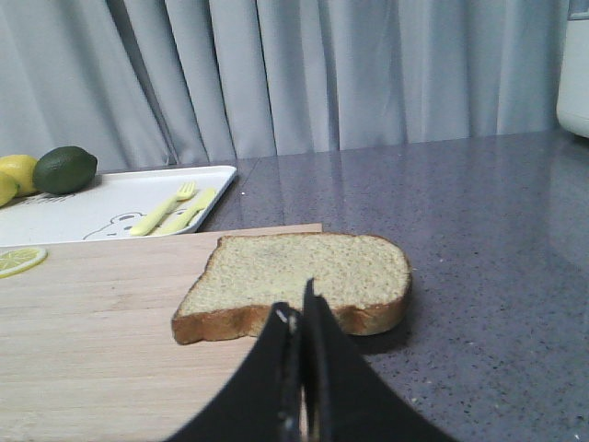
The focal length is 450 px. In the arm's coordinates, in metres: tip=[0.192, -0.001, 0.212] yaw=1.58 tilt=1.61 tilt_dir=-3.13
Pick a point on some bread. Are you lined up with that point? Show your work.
Bread: pixel (361, 272)
Where the gripper would land if lowered straight down: below the picture
Error right in the picture ≈ 0.032 m
Error up in the picture ≈ 0.164 m
Picture right, in the arm's axes = (cos(yaw), sin(yaw)) = (cos(1.58), sin(1.58)) = (-0.009, 1.000)
Picture up, in the arm's axes = (-sin(yaw), cos(yaw)) = (-1.000, -0.009)
Move = error right × picture right + error up × picture up = 0.032 × (-0.009, 1.000) + 0.164 × (-1.000, -0.009) = (-0.164, 0.031) m
Goal = tip + move = (0.192, -0.001) + (-0.164, 0.031) = (0.028, 0.030) m
Distance to move = √((-0.164)² + 0.031²) = 0.167 m
Lined up (within 0.02 m)? 0.167 ≥ 0.02, so no
